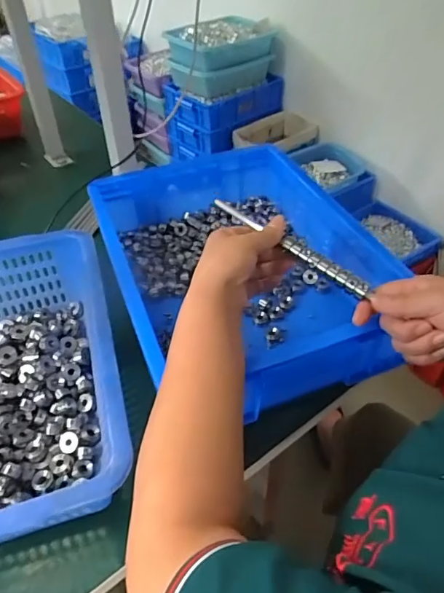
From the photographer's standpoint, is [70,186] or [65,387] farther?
[70,186]

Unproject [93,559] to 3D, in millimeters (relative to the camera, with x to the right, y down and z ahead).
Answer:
(-119, 243, 431)

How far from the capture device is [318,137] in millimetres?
1873

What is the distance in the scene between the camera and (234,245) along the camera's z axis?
17.44 inches

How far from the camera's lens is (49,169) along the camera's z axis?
0.967 meters

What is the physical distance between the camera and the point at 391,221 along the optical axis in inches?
66.06

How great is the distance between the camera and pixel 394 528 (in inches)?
9.63

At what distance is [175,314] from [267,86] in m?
1.517

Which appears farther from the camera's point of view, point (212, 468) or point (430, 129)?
point (430, 129)

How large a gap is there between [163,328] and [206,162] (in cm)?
28.2

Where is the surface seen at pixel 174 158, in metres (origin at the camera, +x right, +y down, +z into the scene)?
(-0.223, -0.645, 2.180)

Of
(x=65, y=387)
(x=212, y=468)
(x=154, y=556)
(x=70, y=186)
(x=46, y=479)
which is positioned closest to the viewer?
(x=154, y=556)

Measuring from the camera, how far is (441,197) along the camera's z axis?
185.5 cm

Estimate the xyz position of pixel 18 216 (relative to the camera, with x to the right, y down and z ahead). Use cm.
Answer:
(-39.3, -15.6, 90.1)

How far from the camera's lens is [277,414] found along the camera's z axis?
0.522 m

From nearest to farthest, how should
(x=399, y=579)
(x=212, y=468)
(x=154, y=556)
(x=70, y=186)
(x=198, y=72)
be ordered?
(x=399, y=579) < (x=154, y=556) < (x=212, y=468) < (x=70, y=186) < (x=198, y=72)

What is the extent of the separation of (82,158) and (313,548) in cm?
110.2

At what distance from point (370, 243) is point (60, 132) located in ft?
2.363

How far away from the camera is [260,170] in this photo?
2.451 ft

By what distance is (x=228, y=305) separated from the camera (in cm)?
41.3

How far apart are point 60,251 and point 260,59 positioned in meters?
1.531

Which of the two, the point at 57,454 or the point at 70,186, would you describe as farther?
the point at 70,186

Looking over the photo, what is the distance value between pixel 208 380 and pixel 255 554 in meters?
0.140
